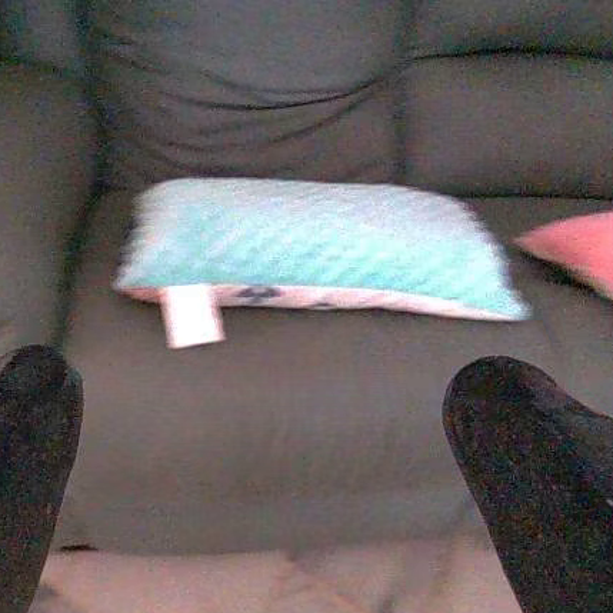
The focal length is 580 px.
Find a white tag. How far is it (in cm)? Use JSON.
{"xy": [192, 320], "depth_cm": 55.5}
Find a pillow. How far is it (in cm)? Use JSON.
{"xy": [275, 243], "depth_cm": 58.6}
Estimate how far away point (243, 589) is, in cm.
81.6
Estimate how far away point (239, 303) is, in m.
0.60
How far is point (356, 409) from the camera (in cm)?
56.9
